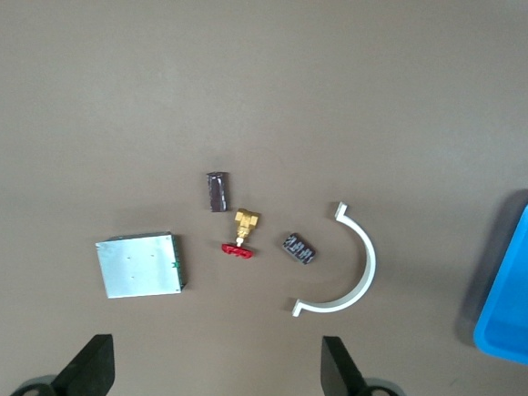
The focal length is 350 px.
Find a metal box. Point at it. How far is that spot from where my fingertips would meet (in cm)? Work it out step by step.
Where the fingertips would meet: pixel (217, 355), depth ≈ 16.4 cm
Metal box: pixel (140, 264), depth ≈ 57.8 cm
Ahead = object depth − fingertip depth = 57.8 − 16.4 = 41.4 cm
Right of the fingertips ≈ -15.2 cm
Down from the fingertips ≈ 0.7 cm
Total distance = √(ahead² + right² + down²) = √(41.4² + (-15.2)² + 0.7²) = 44.1 cm
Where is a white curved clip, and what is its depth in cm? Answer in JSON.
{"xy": [359, 290], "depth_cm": 56.2}
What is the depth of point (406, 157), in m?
0.533
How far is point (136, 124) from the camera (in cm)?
56.8
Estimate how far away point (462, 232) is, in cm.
54.5
